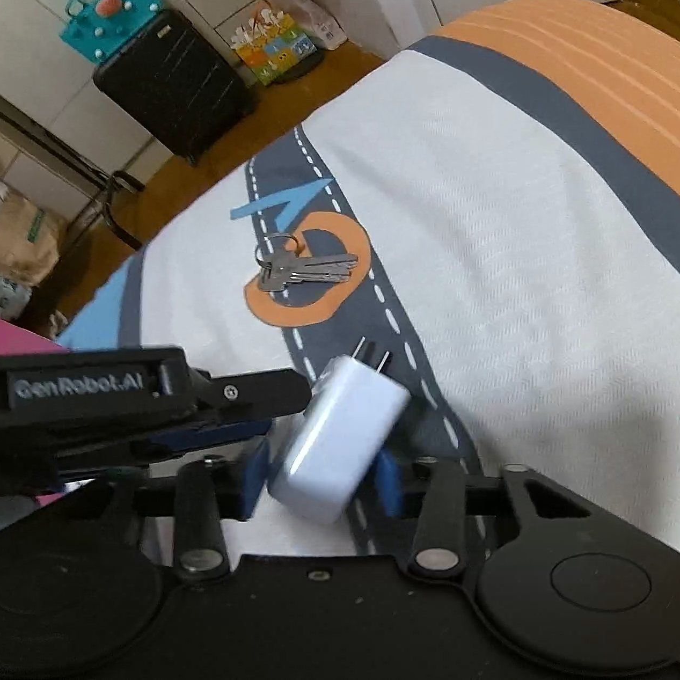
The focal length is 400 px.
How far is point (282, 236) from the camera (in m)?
0.242
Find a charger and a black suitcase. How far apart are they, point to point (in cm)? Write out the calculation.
Charger: pixel (330, 446), depth ≈ 12.7 cm
Black suitcase: pixel (167, 75), depth ≈ 98.9 cm
Difference in the image plane ≈ 105.5 cm
Depth difference = 98.9 − 12.7 = 86.2 cm
Total distance = √(difference in the image plane² + depth difference²) = √(105.5² + 86.2²) = 136.2 cm
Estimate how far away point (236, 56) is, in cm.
118.1
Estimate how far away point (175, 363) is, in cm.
10.3
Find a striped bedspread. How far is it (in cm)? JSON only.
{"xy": [536, 184], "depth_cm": 16.1}
